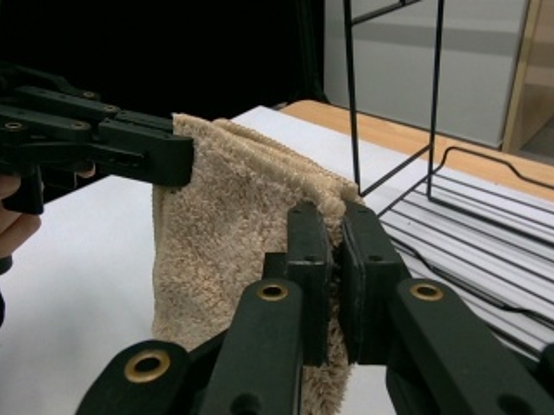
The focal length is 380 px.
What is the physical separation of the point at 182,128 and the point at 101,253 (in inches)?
11.04

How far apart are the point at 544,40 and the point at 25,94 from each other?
1.447 m

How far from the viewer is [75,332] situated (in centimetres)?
31.9

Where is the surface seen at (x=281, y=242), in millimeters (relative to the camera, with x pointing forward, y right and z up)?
(131, 2, -12)

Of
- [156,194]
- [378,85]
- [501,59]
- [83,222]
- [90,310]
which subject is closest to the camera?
[156,194]

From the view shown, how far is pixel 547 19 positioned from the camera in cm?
111.2

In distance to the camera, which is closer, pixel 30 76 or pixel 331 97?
pixel 30 76

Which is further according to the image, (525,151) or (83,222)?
(525,151)

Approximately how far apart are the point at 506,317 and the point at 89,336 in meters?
0.321

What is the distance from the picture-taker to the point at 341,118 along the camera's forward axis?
2.023 ft

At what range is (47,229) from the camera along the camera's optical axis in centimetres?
45.6

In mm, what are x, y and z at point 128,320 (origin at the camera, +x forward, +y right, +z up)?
(320, -123, -95)

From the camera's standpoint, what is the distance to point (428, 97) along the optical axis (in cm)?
151.1

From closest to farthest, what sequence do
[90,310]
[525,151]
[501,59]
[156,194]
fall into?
[156,194] → [90,310] → [501,59] → [525,151]

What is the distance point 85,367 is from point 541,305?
0.340 m

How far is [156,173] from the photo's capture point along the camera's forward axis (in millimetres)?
170

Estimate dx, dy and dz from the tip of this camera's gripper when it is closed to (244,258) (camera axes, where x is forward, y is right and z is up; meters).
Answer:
(0.035, -0.027, -0.013)

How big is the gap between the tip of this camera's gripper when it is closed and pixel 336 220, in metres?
0.008

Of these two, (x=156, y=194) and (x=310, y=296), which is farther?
(x=156, y=194)

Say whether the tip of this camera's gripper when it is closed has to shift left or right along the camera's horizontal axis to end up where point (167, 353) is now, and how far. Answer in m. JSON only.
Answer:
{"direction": "left", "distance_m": 0.031}

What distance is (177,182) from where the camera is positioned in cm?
17.1

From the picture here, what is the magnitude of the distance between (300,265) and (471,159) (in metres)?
0.447

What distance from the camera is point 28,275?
1.282ft

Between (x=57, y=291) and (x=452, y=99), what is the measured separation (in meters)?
1.484

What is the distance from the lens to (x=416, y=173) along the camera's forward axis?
1.364ft

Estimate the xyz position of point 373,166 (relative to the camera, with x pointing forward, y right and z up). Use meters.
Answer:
(0.443, 0.115, 0.048)

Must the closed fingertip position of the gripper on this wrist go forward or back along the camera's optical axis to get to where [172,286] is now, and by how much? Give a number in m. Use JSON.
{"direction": "forward", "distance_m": 0.066}
